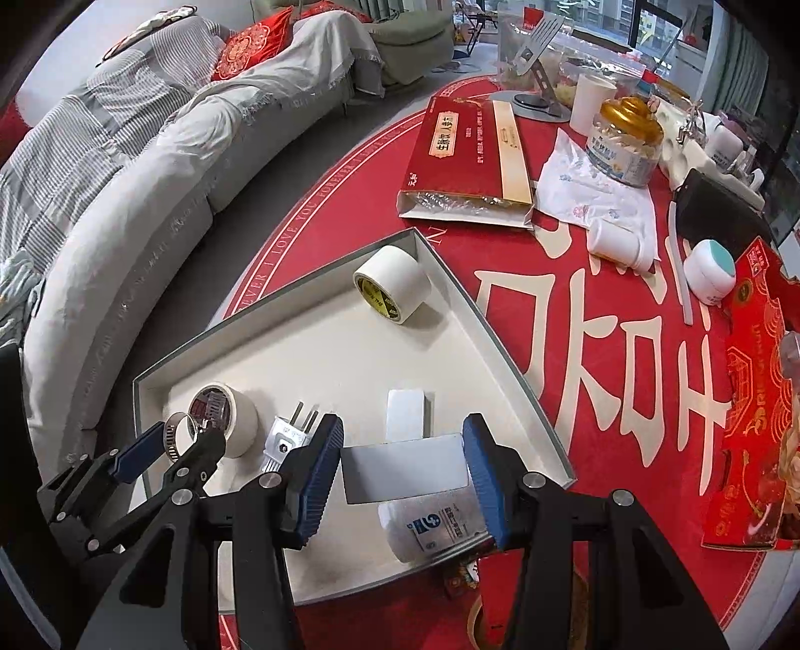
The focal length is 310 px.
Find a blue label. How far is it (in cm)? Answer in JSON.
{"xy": [430, 525], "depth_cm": 13.4}
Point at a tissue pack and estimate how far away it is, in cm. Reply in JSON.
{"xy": [595, 195], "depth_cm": 26.5}
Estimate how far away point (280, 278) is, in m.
0.264
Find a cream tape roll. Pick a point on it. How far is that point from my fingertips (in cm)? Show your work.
Where the fingertips would meet: at (405, 427), depth: about 12.9 cm
Cream tape roll: at (395, 285), depth: about 19.0 cm
Ahead = object depth - fingertip depth = 19.0 - 12.9 = 6.1 cm
Right of the fingertips: about -0.6 cm
Down from the fingertips: about -7.2 cm
Straight-line distance = sqrt(ahead^2 + right^2 + down^2) = sqrt(6.1^2 + (-0.6)^2 + (-7.2)^2) = 9.5 cm
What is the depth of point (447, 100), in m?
0.356
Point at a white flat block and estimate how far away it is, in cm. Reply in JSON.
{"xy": [405, 413], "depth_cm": 18.8}
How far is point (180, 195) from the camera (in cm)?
59.3
